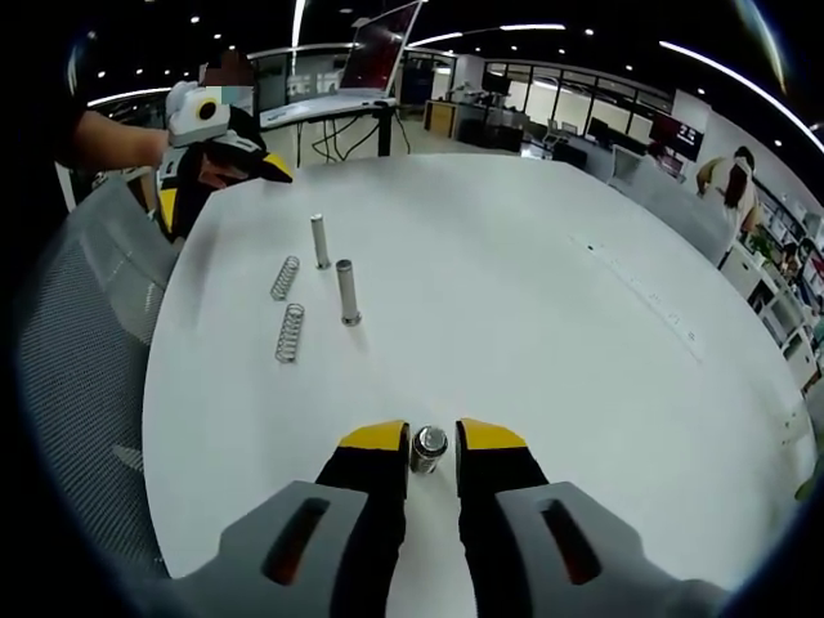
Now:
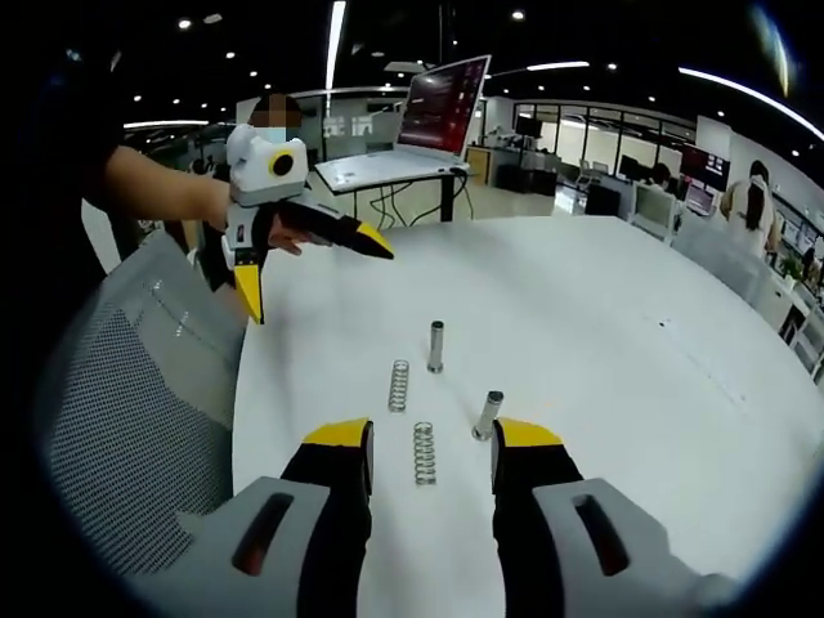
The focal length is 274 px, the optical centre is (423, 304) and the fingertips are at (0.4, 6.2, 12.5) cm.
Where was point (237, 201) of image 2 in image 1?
[172, 144]
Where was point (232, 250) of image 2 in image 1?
[161, 180]
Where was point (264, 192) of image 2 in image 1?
[192, 134]
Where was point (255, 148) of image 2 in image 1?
[187, 99]
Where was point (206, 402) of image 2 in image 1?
[135, 323]
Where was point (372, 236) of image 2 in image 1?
[276, 163]
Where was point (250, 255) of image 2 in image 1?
[173, 182]
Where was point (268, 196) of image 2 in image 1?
[195, 137]
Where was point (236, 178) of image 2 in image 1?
[172, 125]
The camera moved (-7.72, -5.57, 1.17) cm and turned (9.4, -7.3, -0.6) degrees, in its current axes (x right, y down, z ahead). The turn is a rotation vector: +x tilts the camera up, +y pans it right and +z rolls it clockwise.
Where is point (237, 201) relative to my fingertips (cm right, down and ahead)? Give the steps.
Match in image 1: (172, 144)
Lens distortion: too large to triangulate
Depth by eye ≈ 20.5 cm
Right of the camera ≈ -17.9 cm
Down from the camera ≈ -9.9 cm
From the fingertips = (right, down, depth) − fingertips = (-17.9, -9.9, 20.5) − (0.4, 6.2, 12.5) = (-18.3, -16.1, 8.0) cm
Is that point where the fingertips would close? no
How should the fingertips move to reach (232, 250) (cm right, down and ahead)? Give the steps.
Match in image 1: (161, 180)
Lens distortion: too large to triangulate
Depth by eye ≈ 18.1 cm
Right of the camera ≈ -15.7 cm
Down from the camera ≈ -4.4 cm
From the fingertips = (right, down, depth) − fingertips = (-15.7, -4.4, 18.1) − (0.4, 6.2, 12.5) = (-16.1, -10.6, 5.6) cm
Is that point where the fingertips would close? no
